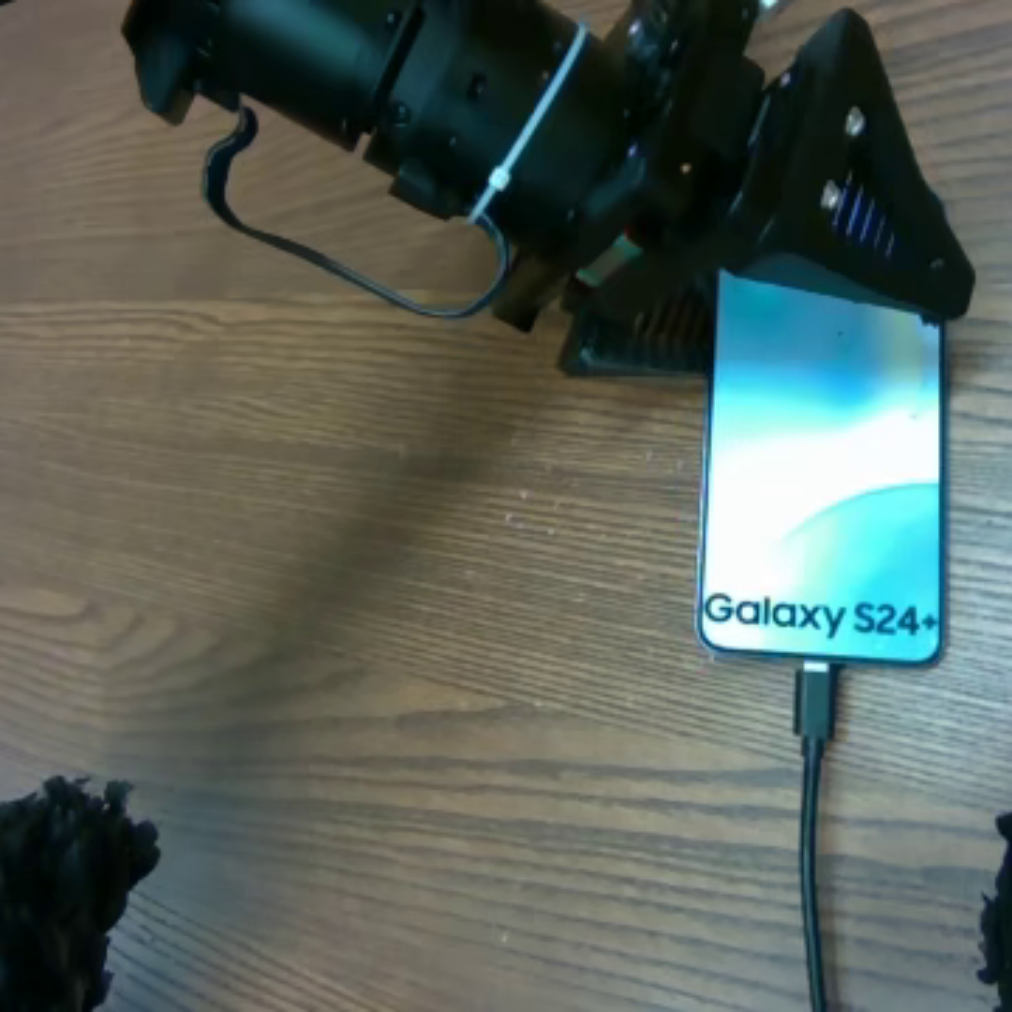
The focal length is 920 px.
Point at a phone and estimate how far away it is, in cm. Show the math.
Pixel: (825, 504)
Edge pixels: (705, 462), (941, 477)
Span in pixels = sqrt((941 - 705)^2 + (477 - 462)^2) = 236 px
Real span ≈ 7.6 cm
Depth = focal length * real span / span in pixels = 920 * 7.6 / 236 = 29.6 cm
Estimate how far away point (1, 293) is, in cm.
56.1
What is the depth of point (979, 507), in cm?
28.5
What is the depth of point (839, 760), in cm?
28.8
